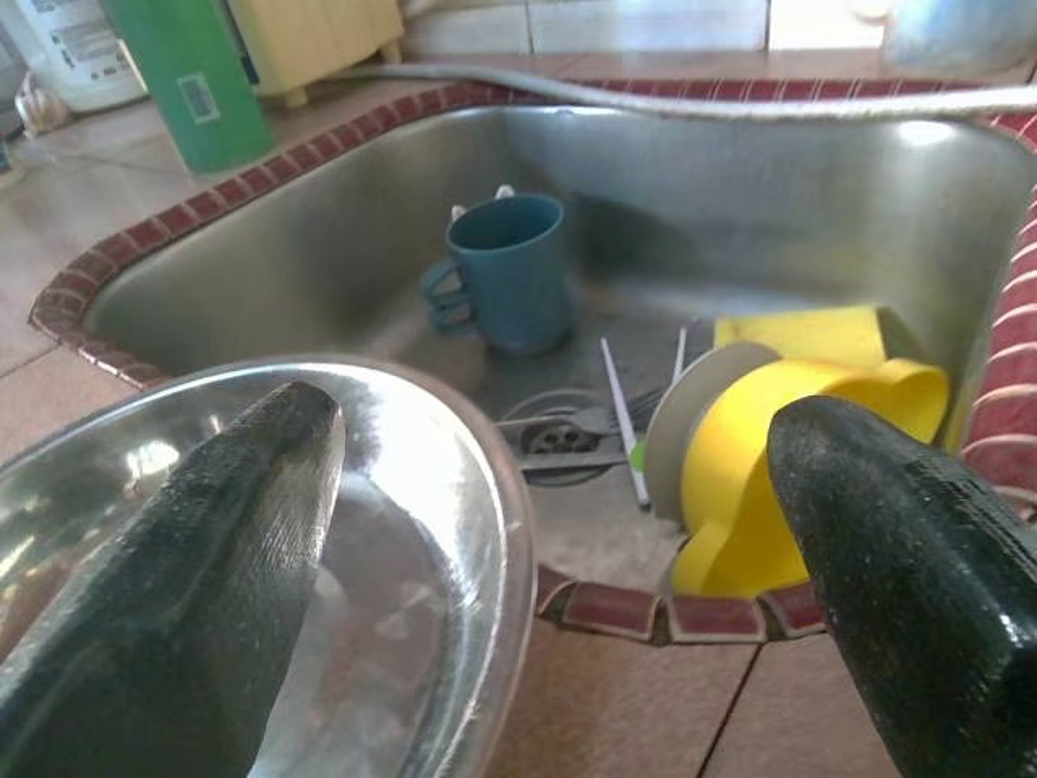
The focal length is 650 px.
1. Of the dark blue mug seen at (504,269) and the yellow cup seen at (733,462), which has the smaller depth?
The yellow cup
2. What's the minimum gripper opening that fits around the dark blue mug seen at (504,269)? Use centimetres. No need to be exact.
10 cm
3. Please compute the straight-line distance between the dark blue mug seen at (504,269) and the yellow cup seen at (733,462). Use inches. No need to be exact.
9 in
